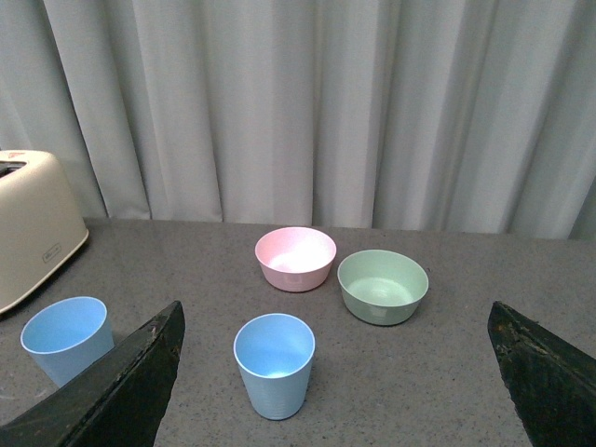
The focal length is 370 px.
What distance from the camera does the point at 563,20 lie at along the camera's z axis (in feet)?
1.651

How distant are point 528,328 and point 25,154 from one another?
0.684m

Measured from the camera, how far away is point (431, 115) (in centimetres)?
59.3

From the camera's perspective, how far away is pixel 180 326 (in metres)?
0.098

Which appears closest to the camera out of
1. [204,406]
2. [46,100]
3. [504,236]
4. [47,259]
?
[204,406]

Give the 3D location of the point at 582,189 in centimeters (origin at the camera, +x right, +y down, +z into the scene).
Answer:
(47.5, -6.4, 61.4)

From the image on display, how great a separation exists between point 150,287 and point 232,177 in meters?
0.240

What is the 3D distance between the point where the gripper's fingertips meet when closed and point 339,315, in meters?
0.405

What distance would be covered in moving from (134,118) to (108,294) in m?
0.296

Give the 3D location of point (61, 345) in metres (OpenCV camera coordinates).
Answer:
(-0.253, 0.125, 0.393)

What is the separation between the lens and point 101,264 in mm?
589

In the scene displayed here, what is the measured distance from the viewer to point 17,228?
1.605 feet

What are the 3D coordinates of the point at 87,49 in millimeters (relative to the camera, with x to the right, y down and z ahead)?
(-308, -259, 534)

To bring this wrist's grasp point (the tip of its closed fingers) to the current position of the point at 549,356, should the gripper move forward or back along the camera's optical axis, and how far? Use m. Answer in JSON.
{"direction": "back", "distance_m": 0.024}

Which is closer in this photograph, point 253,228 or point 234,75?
point 234,75

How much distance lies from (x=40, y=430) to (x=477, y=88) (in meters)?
0.687

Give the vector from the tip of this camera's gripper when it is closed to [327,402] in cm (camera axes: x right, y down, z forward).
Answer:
(2.2, 15.9, 28.2)

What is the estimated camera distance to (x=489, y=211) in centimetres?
67.6

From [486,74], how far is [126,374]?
0.671m

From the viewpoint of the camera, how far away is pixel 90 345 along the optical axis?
1.163ft

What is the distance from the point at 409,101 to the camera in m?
0.604

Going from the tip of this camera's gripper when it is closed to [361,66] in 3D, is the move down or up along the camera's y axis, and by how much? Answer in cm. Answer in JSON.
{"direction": "up", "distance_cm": 26.3}

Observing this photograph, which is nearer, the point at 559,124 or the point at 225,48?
the point at 225,48

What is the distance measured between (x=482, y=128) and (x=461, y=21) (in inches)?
7.14

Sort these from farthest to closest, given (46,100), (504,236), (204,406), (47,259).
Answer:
(504,236) > (46,100) > (47,259) > (204,406)

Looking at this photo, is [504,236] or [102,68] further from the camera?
[504,236]

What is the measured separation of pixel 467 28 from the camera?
530 mm
